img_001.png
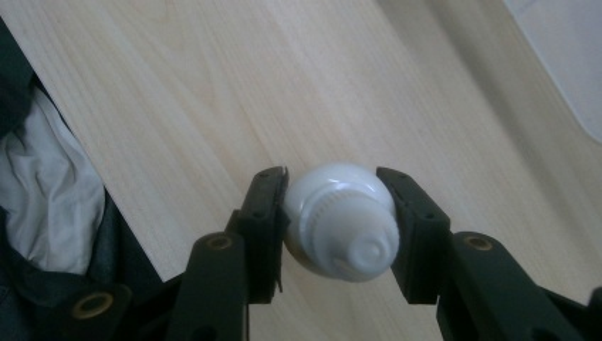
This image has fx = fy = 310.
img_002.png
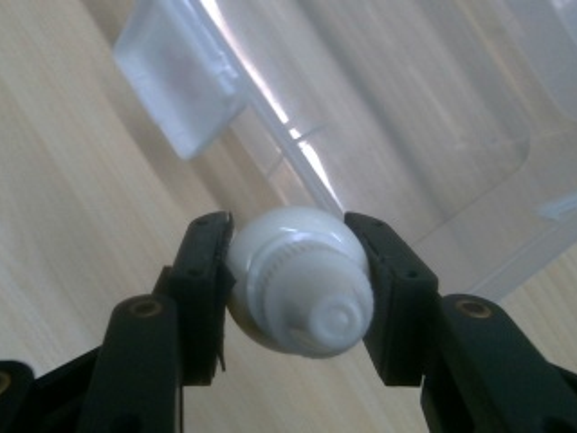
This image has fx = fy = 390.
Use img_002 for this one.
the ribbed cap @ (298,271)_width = 2.2cm
